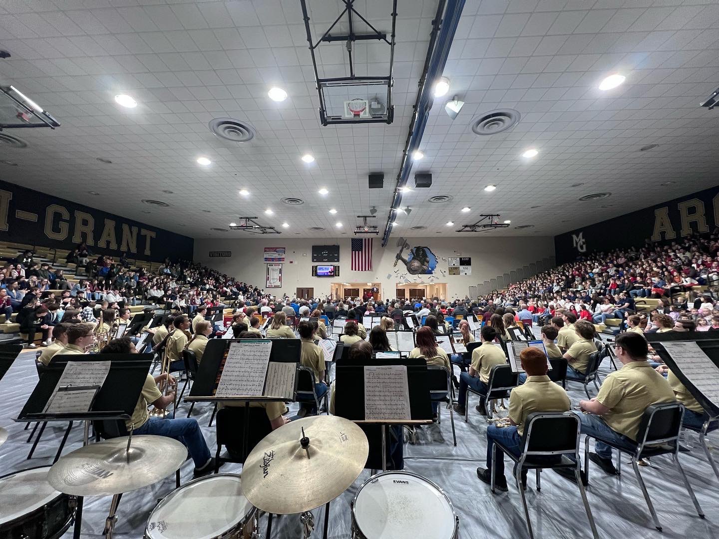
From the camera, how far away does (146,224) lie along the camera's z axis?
15.2m

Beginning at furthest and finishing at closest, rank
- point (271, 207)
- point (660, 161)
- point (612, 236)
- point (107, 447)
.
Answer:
1. point (612, 236)
2. point (271, 207)
3. point (660, 161)
4. point (107, 447)

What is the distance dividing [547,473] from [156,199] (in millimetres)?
13441

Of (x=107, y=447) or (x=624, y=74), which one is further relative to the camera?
(x=624, y=74)

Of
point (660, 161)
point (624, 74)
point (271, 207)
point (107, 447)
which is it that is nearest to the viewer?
point (107, 447)

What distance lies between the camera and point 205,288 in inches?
628

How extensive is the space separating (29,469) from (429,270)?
58.5ft

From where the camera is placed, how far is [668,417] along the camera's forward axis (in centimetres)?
209

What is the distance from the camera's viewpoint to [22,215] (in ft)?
33.2

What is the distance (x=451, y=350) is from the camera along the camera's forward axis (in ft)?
14.6

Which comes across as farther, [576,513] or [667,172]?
[667,172]

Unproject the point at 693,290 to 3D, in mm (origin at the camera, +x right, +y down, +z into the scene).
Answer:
(10622, 658, 8922)

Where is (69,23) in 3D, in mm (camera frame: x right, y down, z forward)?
(-3791, -3211, 3666)

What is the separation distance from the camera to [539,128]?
6039 millimetres

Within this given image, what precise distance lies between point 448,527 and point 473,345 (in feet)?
12.1

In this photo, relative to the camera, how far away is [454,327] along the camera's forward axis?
8258 mm

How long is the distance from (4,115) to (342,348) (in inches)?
282

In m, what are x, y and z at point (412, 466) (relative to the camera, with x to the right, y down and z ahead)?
(0.51, 1.90, 2.71)

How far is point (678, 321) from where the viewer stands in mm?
3988

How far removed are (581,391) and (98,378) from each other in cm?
610

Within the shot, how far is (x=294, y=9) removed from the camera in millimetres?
3408

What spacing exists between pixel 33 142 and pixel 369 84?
8.31 meters

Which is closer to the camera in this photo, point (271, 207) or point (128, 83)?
point (128, 83)
